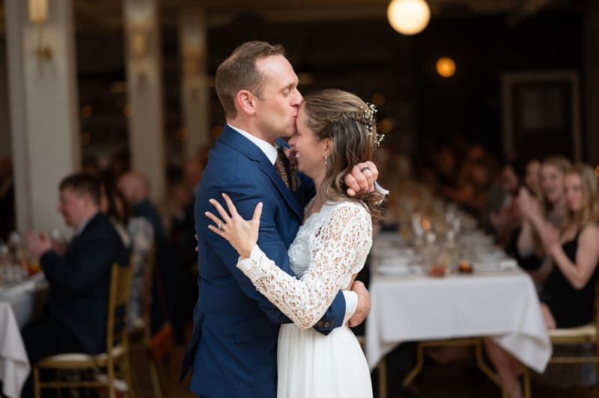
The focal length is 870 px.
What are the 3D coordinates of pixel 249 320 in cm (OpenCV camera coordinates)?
(-14, 34, 241)

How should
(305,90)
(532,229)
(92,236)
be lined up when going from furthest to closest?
(305,90), (532,229), (92,236)

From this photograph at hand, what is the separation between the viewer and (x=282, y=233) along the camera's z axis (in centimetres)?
242

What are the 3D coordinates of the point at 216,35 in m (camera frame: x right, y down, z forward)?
(-1.78, -3.53, 18.73)

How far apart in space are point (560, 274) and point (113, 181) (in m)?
4.23

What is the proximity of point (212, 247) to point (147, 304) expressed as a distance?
348cm

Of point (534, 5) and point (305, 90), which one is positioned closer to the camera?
point (534, 5)

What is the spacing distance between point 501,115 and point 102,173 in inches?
350

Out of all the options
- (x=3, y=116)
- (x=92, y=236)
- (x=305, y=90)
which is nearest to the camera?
(x=92, y=236)

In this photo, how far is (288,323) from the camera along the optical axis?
237 cm

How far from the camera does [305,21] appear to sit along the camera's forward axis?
17.6 meters

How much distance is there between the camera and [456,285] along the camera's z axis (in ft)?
15.0

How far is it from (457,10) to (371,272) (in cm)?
1182

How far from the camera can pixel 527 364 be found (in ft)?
14.9

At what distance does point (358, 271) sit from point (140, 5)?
873 cm

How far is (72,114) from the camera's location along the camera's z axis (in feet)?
21.1

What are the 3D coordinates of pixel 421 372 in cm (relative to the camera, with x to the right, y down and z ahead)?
(85, 120, 603)

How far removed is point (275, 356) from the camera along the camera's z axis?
2.48 meters

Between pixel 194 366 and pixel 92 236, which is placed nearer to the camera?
pixel 194 366

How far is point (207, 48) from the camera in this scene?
739 inches

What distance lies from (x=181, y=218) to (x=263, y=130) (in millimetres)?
6730

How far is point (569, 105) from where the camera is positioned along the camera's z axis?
15.3 meters
